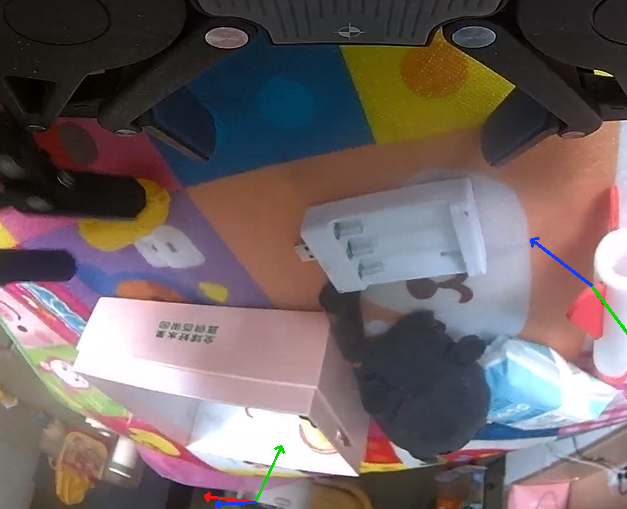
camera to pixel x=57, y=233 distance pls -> That's 0.260 m.
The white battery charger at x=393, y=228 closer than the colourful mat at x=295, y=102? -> No.
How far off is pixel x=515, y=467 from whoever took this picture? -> About 1.857 m from the camera.
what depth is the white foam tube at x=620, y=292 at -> Roughly 0.130 m from the viewpoint.
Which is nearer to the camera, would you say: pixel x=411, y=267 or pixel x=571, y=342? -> Looks like pixel x=411, y=267.
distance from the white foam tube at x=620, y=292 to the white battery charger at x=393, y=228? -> I'd say 0.100 m.
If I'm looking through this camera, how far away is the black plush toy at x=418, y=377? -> The camera is 0.212 m from the black plush toy at x=418, y=377.
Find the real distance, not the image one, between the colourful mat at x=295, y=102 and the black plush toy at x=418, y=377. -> Roughly 0.150 m in a straight line.
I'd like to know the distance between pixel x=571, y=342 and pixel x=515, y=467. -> 2.144 m or so.
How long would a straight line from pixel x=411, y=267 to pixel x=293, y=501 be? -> My estimate is 1.272 m.
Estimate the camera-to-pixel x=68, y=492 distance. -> About 1.832 m from the camera.
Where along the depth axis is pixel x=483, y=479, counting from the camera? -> 2.308 m from the camera.
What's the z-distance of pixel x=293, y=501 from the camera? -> About 1.187 m.
